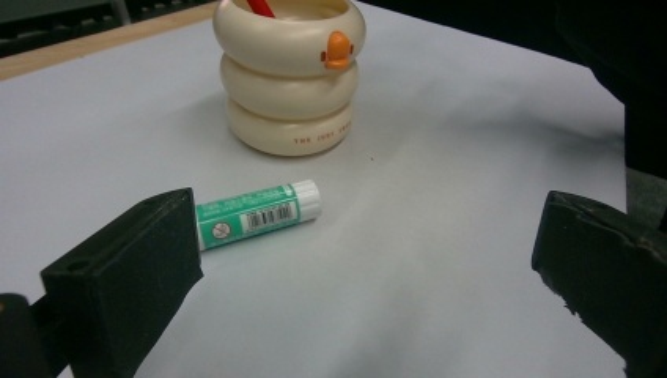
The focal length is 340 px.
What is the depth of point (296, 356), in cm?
16.0
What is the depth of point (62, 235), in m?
0.196
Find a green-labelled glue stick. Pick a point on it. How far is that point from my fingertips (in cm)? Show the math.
Where the fingertips would meet: at (362, 212), depth ≈ 11.4 cm
Green-labelled glue stick: at (235, 218), depth ≈ 18.9 cm
Forward = object depth − fingertip depth = 18.9 − 11.4 = 7.5 cm
Right of the fingertips ≈ -6.4 cm
Down from the fingertips ≈ 0.8 cm
Total distance = √(forward² + right² + down²) = √(7.5² + (-6.4)² + 0.8²) = 9.9 cm
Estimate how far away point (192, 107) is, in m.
0.302
